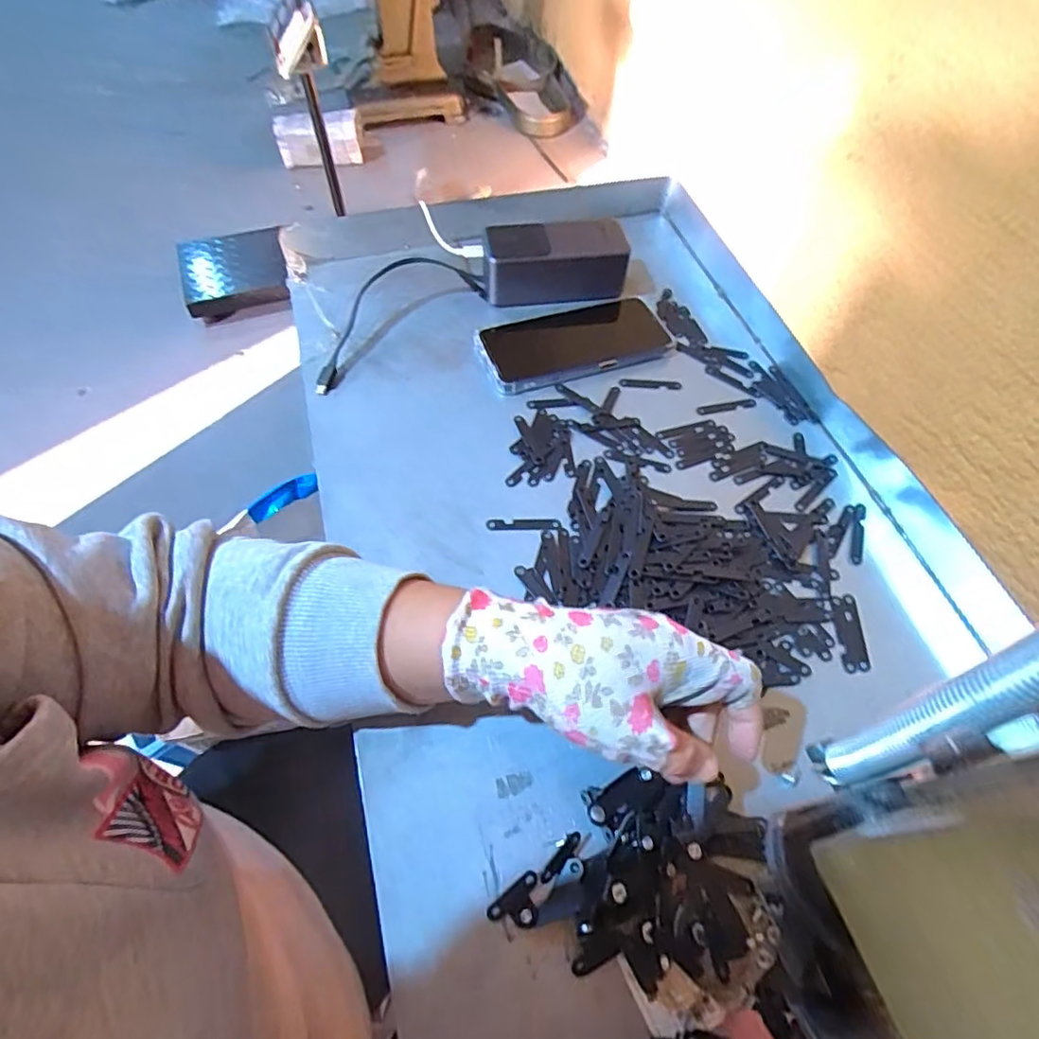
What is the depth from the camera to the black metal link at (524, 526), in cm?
40.9
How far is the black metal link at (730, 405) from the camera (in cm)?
47.7
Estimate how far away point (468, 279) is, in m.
0.493
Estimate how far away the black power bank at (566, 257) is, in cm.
53.6
